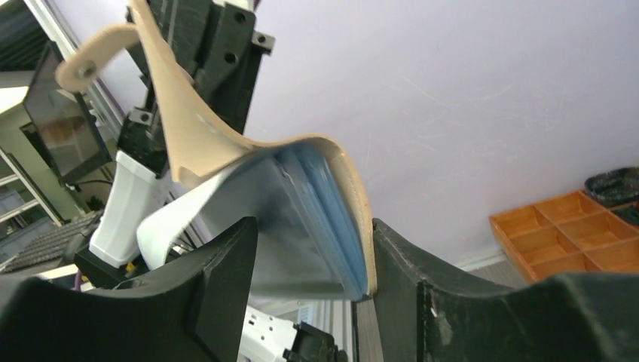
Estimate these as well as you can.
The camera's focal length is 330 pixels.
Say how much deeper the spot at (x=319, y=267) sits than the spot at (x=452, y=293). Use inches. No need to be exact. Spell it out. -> three inches
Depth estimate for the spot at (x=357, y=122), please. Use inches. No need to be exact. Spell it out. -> twenty-six inches
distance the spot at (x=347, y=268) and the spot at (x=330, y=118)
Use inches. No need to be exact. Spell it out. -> twenty-two inches
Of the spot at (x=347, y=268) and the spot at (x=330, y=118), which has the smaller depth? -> the spot at (x=347, y=268)
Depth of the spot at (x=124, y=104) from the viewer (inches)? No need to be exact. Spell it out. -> twenty-six inches
